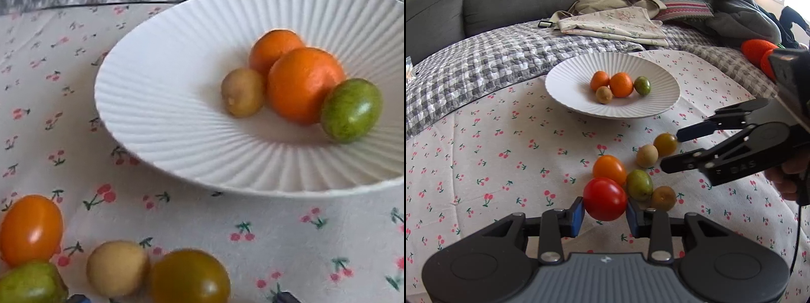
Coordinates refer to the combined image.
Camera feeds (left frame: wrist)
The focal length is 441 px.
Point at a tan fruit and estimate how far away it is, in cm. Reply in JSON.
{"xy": [117, 268], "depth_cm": 17.6}
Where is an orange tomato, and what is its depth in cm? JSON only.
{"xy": [31, 230], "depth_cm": 19.3}
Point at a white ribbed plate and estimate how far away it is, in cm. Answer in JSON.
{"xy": [171, 118], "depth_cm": 23.0}
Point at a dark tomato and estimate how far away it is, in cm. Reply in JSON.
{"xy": [188, 286], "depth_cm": 16.3}
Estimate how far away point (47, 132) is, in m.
0.280
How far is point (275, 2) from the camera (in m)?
0.291
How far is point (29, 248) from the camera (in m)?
0.191
